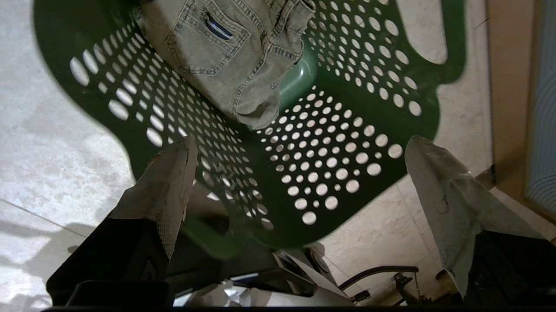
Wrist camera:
I want to know how far the point at x=316, y=128 is from the point at x=85, y=126. Use centimeters.

42.2

Estimate depth: the point at x=29, y=268. Use centimeters.

62.0

Find the depth of the point at x=85, y=126. Use centimeters.

50.6

39 centimetres — is the point at x=276, y=71 closer than that to the camera?

No

Is the point at x=54, y=109 less than 80 centimetres away from where the picture was taken?

Yes

I want to know how far the point at x=316, y=128 is from the camera. Use centimeters.

50.5

